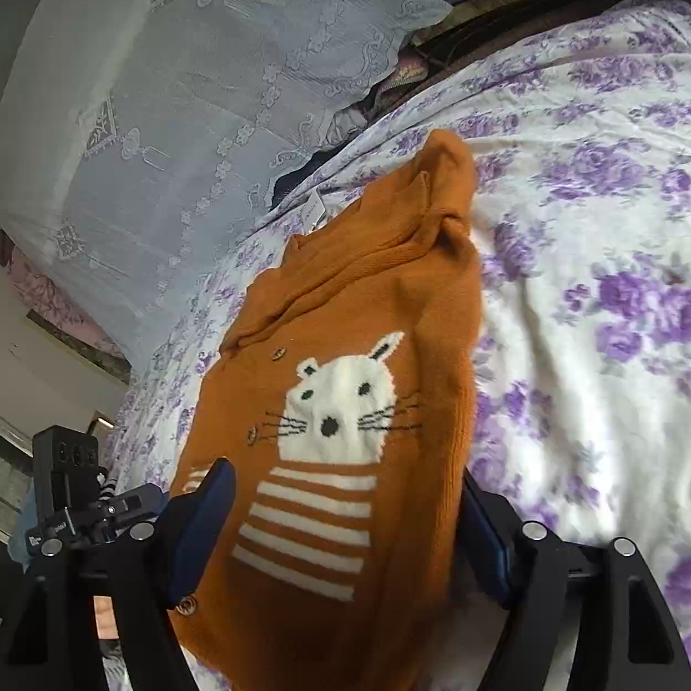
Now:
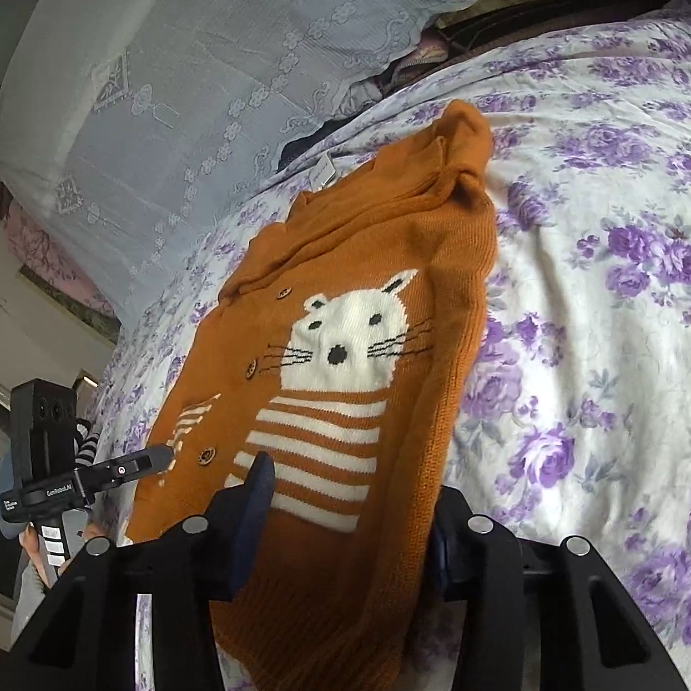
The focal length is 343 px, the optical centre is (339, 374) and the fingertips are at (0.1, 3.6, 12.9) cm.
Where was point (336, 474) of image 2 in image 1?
[332, 547]
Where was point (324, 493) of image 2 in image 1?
[321, 565]
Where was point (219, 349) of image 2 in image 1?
[222, 408]
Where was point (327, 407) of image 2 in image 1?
[322, 479]
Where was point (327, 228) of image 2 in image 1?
[317, 280]
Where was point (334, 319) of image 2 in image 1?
[325, 389]
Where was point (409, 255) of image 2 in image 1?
[396, 315]
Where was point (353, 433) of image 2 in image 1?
[347, 506]
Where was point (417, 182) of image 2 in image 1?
[402, 226]
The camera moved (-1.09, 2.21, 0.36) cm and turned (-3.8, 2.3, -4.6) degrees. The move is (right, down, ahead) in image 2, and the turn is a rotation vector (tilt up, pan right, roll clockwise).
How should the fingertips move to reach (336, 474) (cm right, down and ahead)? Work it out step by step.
Same point in image 1: (332, 547)
Lens distortion: too large to triangulate
Depth by eye ≈ 12.5 cm
Right of the camera ≈ -0.1 cm
Down from the camera ≈ 3.8 cm
From the fingertips = (right, down, depth) - fingertips = (-0.1, 3.8, 12.5) - (0.1, 3.6, 12.9) = (-0.2, 0.2, -0.4) cm
Is that point where the fingertips would close? yes
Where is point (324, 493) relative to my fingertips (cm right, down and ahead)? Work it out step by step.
Same point in image 1: (321, 565)
Lens distortion: too large to triangulate
Depth by eye ≈ 12.3 cm
Right of the camera ≈ -0.6 cm
Down from the camera ≈ 4.5 cm
From the fingertips = (right, down, depth) - fingertips = (-0.6, 4.5, 12.3) - (0.1, 3.6, 12.9) = (-0.7, 0.9, -0.6) cm
Is that point where the fingertips would close? yes
